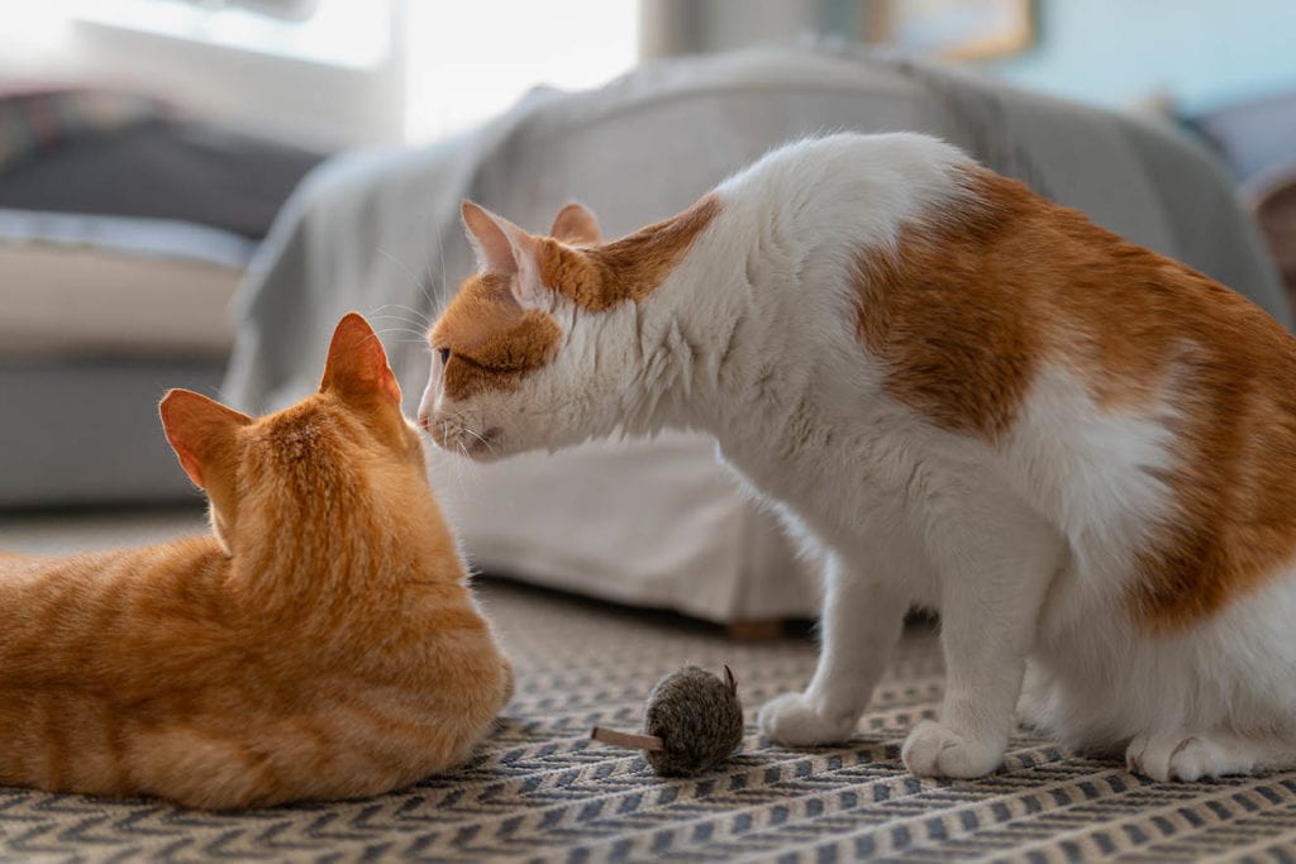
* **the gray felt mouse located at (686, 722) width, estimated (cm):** 4
